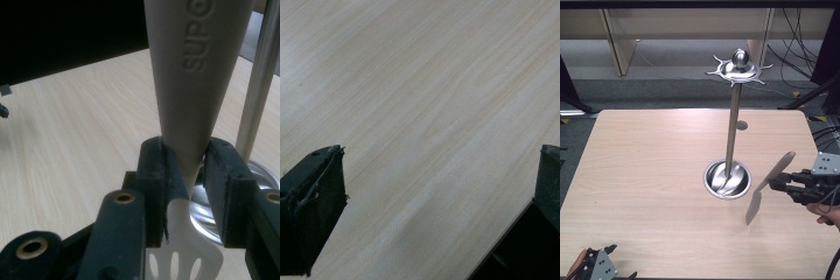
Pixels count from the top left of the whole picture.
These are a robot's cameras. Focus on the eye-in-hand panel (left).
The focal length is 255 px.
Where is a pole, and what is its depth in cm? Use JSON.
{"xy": [264, 70], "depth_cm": 21.9}
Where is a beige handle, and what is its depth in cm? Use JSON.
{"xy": [196, 70], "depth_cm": 6.7}
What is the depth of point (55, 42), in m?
0.74
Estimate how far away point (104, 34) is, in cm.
76.7
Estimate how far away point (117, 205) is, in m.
0.07
